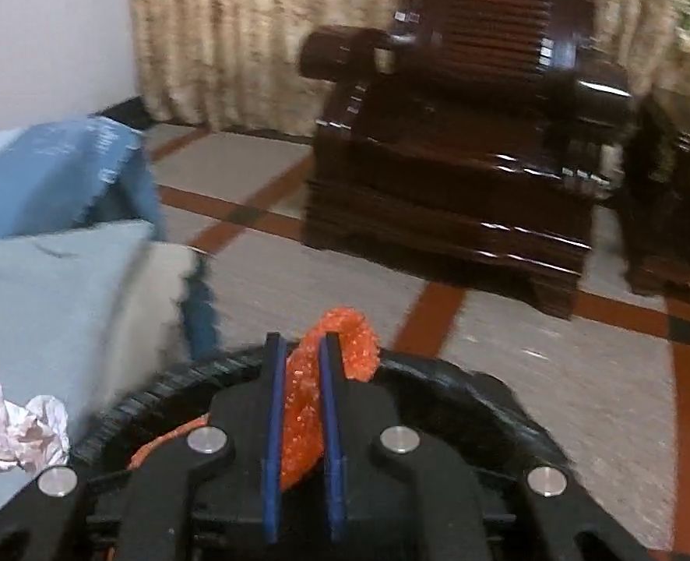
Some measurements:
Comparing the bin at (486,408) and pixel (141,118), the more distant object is pixel (141,118).
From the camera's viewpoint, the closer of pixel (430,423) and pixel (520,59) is pixel (430,423).
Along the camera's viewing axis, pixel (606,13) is 130 centimetres out.
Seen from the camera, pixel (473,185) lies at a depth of 110 centimetres.
